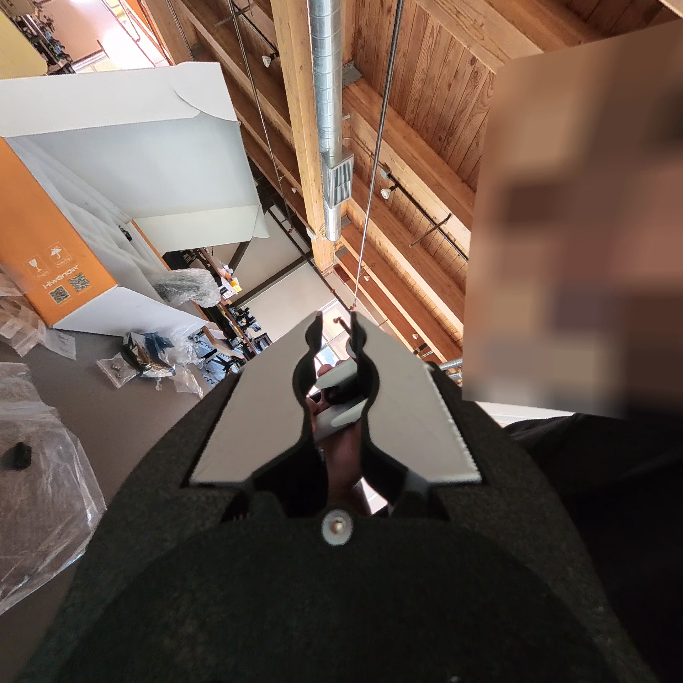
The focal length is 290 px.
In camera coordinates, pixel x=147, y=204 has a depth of 24in.
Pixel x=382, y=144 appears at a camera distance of 115in.
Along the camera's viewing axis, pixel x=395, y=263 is 191in out.
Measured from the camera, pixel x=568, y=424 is 11in away.
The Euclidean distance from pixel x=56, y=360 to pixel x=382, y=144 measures 134in.
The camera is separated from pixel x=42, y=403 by 10in.
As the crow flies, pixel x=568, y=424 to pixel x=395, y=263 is 191in.
